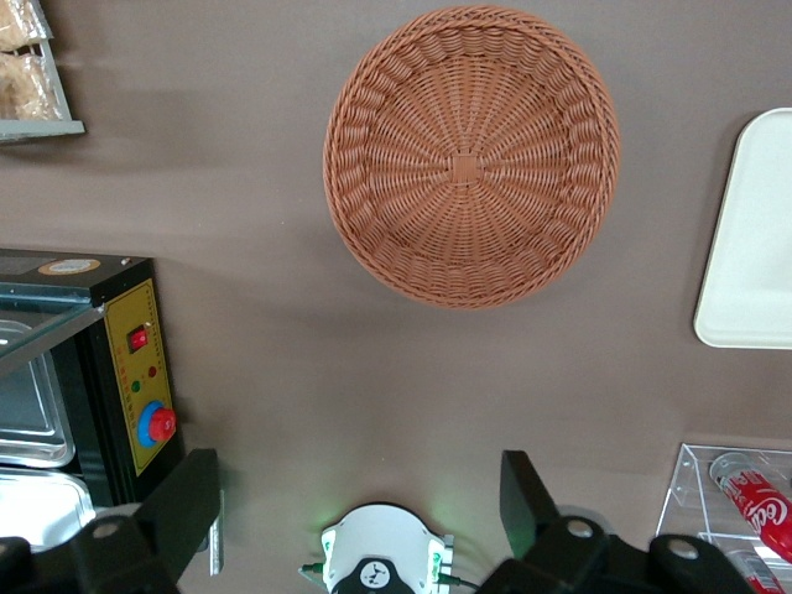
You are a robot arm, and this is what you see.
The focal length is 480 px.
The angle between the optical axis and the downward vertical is 21 deg.
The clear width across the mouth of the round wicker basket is 27.4 cm.
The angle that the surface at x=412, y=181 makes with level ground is 3 deg.
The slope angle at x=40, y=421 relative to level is 2 deg.
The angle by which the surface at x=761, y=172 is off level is 0 deg.
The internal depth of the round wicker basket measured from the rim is 4.9 cm.
